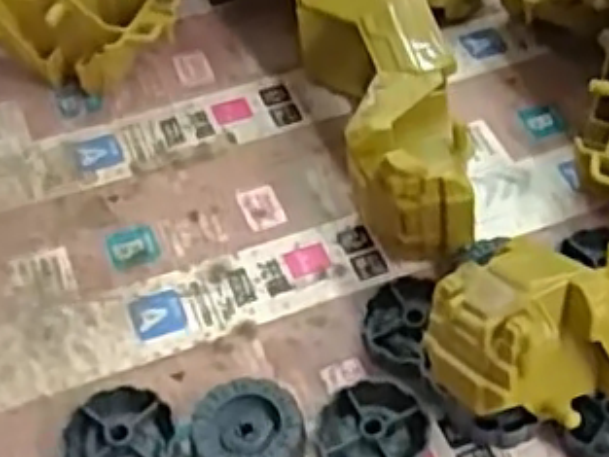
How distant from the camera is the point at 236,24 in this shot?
1.784 feet

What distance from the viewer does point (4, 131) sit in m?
0.49

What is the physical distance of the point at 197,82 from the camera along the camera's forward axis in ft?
1.69

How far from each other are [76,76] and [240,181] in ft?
0.32

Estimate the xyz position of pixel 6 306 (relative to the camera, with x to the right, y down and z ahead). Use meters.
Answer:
(-0.115, 0.030, 0.431)

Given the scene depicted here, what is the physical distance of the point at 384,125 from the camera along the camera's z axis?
415mm

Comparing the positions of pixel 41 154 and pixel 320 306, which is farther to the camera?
pixel 41 154

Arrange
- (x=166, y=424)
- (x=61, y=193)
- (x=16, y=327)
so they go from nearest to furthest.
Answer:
(x=166, y=424) → (x=16, y=327) → (x=61, y=193)

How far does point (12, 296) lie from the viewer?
0.44 meters

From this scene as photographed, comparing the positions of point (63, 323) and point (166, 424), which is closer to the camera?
point (166, 424)

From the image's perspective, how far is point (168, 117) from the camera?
1.645 ft

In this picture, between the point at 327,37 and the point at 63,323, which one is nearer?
the point at 63,323

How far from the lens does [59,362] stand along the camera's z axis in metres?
0.41

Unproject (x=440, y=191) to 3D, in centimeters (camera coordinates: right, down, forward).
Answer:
(5.0, -1.4, 40.0)

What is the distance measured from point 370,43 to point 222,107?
84mm

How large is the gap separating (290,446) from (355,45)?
0.20m

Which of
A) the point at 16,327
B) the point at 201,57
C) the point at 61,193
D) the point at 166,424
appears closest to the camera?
the point at 166,424

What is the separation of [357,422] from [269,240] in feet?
0.33

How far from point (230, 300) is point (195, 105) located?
0.371ft

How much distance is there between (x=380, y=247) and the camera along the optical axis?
44.1 cm

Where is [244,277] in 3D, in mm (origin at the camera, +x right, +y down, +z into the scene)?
(-24, 19, 437)

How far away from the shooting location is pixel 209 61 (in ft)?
1.72

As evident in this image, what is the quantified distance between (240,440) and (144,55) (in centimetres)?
21.1
